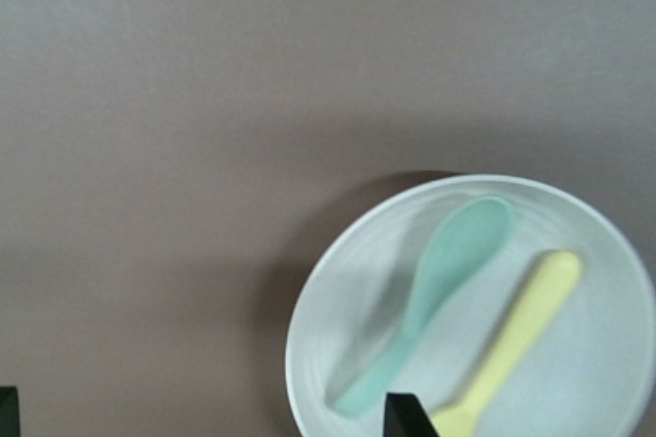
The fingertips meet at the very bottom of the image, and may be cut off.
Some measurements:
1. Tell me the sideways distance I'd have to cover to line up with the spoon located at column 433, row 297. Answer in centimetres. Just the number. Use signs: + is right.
11.3
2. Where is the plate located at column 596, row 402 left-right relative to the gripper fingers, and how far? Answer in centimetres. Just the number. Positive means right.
21.2
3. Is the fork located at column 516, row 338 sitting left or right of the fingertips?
right
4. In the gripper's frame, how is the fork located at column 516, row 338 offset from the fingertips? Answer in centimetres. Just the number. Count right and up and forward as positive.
(16.3, -3.4, 17.7)
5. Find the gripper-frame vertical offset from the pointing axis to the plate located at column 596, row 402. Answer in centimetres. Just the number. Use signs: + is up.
-7.3
